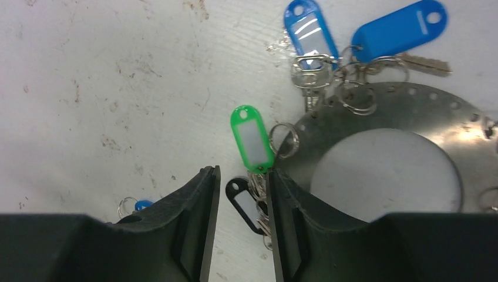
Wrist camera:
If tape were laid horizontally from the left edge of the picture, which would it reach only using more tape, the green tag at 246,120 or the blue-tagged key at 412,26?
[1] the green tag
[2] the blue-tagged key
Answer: 2
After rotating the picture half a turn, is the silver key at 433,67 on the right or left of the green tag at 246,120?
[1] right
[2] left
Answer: 2
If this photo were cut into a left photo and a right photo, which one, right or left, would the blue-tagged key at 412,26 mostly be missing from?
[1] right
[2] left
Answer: 2
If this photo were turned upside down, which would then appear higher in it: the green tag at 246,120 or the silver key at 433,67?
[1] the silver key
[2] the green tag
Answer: 2
